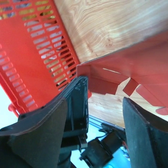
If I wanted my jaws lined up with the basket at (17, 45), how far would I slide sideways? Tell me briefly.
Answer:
Approximately 18.9 cm to the left.
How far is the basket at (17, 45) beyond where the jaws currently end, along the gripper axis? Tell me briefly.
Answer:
It's 23.3 cm.
